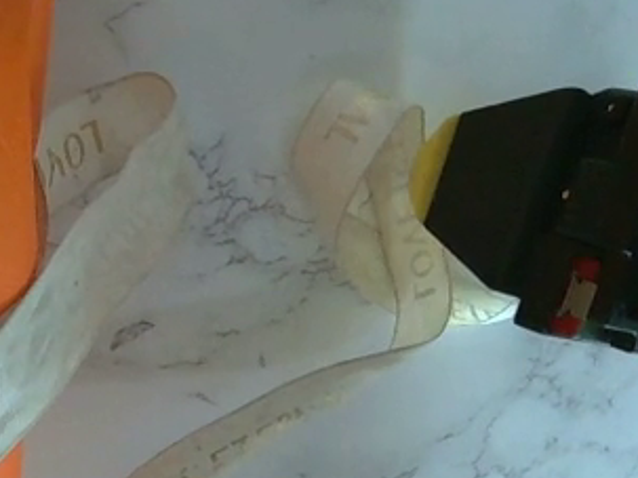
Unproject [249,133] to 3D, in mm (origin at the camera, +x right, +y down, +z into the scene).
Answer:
(-22, -32, 256)

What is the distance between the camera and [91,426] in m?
0.231

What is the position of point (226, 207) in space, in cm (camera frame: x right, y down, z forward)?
(-2.9, -0.9, 25.3)

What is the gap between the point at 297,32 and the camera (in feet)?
0.867

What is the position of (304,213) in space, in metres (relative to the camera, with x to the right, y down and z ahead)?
(-0.005, -0.008, 0.272)

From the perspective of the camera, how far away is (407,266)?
0.293 metres

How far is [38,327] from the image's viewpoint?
135 mm

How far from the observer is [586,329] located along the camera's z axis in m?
0.207

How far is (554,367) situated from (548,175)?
6.34 inches

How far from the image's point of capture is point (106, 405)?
0.765 feet

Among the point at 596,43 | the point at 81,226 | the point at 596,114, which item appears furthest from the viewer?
the point at 596,43

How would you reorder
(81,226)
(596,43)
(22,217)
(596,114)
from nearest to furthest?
(22,217) < (81,226) < (596,114) < (596,43)

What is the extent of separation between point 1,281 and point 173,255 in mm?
119

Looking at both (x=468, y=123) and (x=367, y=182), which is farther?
(x=367, y=182)

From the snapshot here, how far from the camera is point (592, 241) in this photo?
20.2 centimetres

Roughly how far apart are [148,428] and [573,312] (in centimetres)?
12.5

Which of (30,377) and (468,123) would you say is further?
(468,123)

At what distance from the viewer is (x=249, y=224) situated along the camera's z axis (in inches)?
10.20

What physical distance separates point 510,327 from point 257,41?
163 millimetres

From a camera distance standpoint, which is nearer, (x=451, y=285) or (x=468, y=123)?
(x=468, y=123)

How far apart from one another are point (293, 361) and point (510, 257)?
8.4 cm

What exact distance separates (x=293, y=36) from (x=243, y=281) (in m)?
0.078

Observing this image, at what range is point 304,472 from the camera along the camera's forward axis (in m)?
0.282
